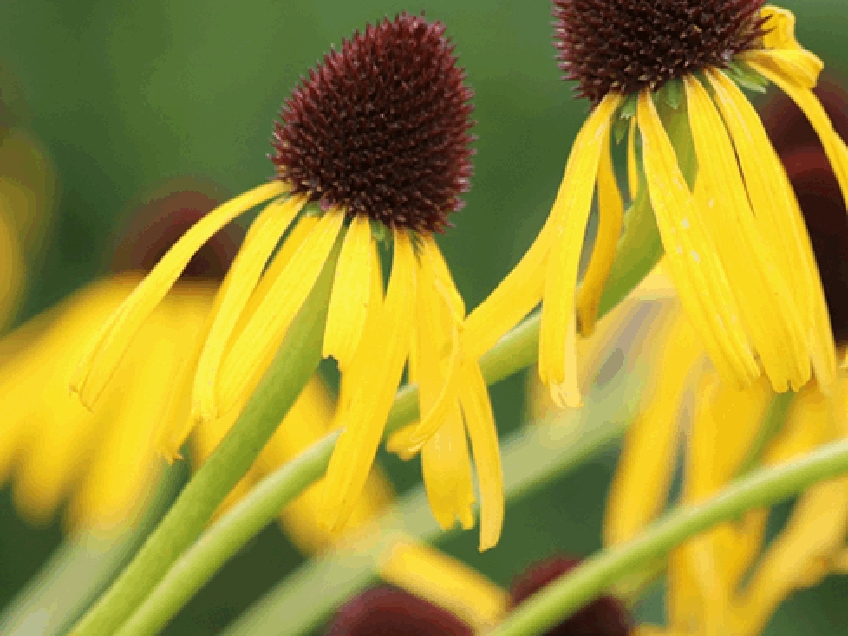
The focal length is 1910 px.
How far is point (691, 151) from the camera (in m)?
0.26
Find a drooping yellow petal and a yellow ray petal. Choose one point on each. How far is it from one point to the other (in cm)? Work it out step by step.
Drooping yellow petal: at (777, 243), depth ≈ 25.5 cm
Yellow ray petal: at (569, 257), depth ≈ 25.2 cm
Gap across the image ≈ 2.8 cm
Depth gap = 25.5 − 25.2 = 0.3 cm
Straight-line distance = √(gap across the image² + depth gap²) = √(2.8² + 0.3²) = 2.8 cm
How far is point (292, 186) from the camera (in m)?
0.27
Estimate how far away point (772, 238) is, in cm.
25.5
